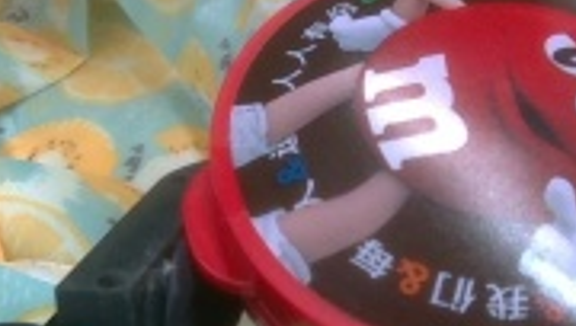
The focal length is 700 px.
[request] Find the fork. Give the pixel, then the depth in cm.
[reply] No fork visible
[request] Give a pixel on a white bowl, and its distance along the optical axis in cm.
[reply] Not in frame
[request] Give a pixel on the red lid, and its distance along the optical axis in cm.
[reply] 488,151, 7.3 cm
